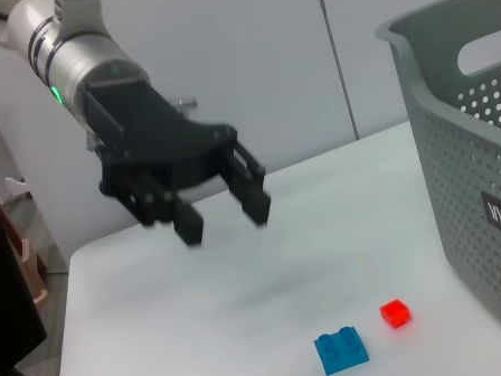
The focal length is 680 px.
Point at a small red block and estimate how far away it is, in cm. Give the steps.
Pixel: (395, 313)
Endpoints: (389, 302), (404, 326)
Size in the image = sqrt((404 - 389)^2 + (326 - 302)^2) = 28 px
Real size ≈ 2.0 cm
Distance = focal length * real size / size in the image = 680 * 2.0 / 28 = 48.6 cm
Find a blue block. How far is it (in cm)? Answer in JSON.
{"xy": [340, 349], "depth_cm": 47.7}
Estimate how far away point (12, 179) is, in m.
3.589
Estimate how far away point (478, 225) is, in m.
0.426
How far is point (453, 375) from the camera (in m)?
0.435
